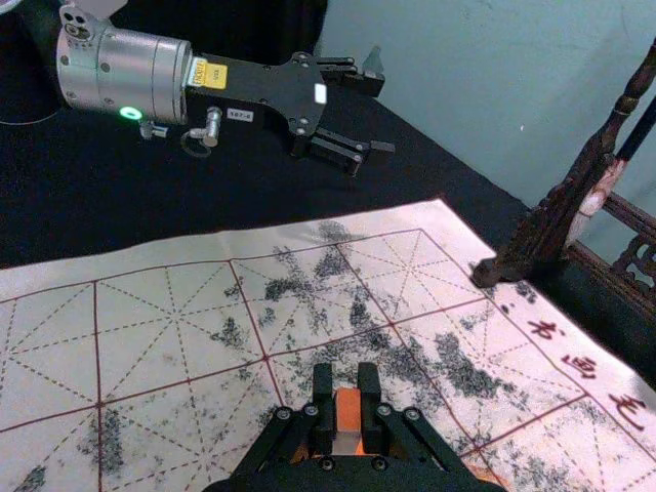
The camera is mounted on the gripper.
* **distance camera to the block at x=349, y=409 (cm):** 14.2
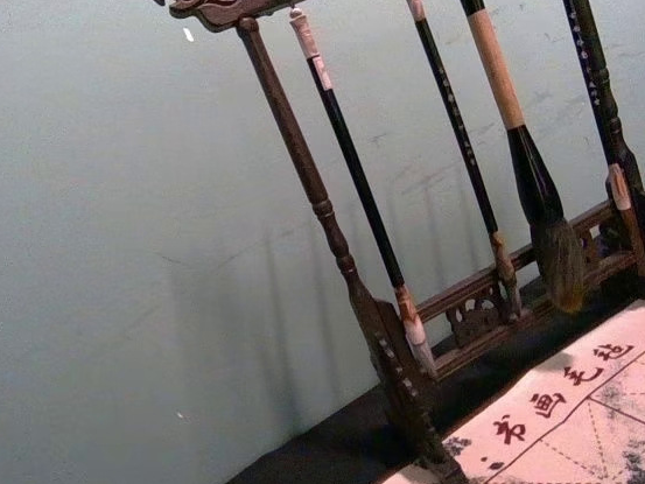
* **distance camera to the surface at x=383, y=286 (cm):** 42.0
